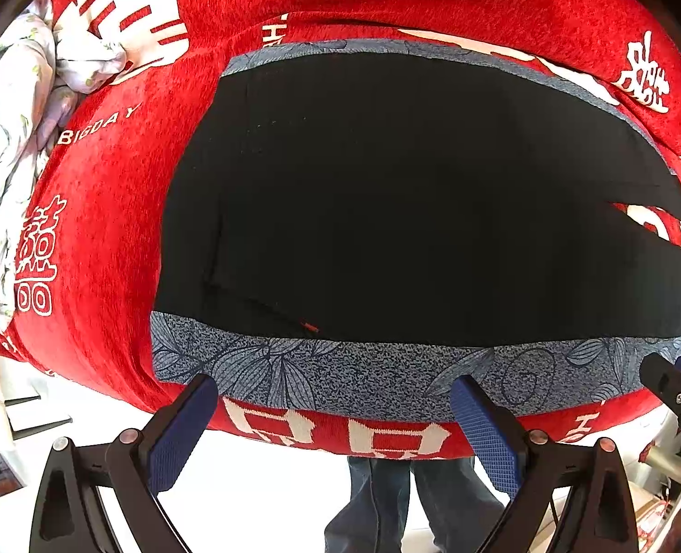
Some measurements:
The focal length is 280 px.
Hey, which is nearer the camera, point 519,100 or point 534,315?
Answer: point 534,315
Please tell me the depth of point 363,321 as seen from the camera.
Answer: 17.9 cm
What's the distance from my viewpoint to point 318,185?
Answer: 19.3 cm
Range to point 329,74?
Answer: 22.0 cm
I'm wondering how far point 195,241 is from point 329,74.
Answer: 19.7 cm
Give the depth of point 330,342 relative to the camera.
Answer: 18.0 cm
distance camera point 195,241
Answer: 19.3 cm
